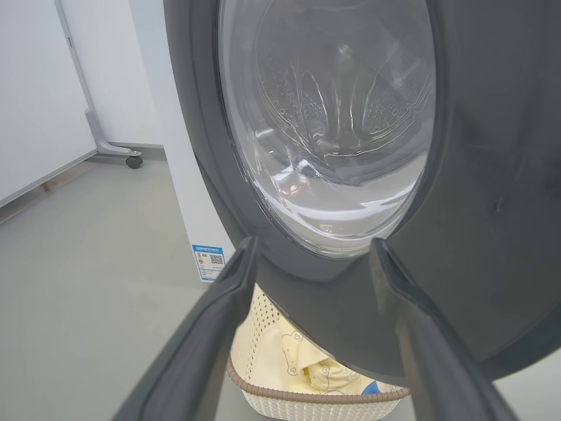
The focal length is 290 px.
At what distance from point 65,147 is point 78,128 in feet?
0.295

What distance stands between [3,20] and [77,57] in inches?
9.86

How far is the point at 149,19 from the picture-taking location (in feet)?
1.232

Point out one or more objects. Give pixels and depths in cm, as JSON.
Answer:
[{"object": "white wheeled panel", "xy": [10, 105], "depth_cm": 91.2}]

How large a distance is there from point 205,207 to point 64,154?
89.5 cm

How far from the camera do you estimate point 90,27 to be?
102.4cm

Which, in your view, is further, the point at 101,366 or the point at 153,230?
the point at 153,230

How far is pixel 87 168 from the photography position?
4.103 ft

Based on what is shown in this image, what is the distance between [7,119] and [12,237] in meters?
0.352

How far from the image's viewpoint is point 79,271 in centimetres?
76.2

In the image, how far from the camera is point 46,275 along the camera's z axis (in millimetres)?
753

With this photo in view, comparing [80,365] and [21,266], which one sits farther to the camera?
[21,266]

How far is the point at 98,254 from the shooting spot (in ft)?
2.654

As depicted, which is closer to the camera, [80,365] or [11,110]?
[80,365]

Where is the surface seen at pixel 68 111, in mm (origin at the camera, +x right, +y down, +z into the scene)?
(-770, -359, 1102)

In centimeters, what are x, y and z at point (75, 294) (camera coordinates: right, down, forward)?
(-46.4, 19.1, 69.9)

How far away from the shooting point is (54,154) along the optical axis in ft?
3.533

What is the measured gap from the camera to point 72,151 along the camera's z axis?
114.5 cm
